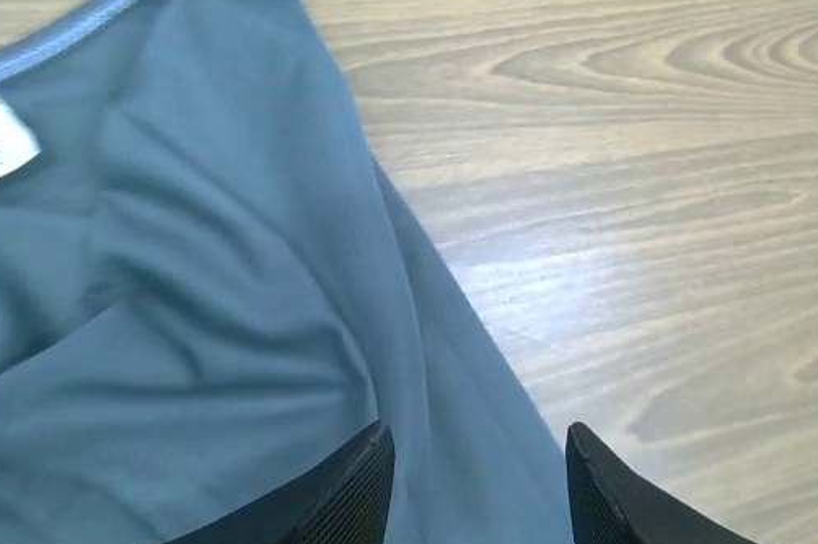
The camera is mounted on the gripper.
Suppose the arm on whichever side of the frame is closer handles the white label at x=7, y=144. Is that the right-side arm? Format: JSON
Answer:
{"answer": "no"}
To tow the grey fabric at x=214, y=290 toward the nearer side edge of the picture, do you pull it left? Format: JSON
Answer:
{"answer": "yes"}
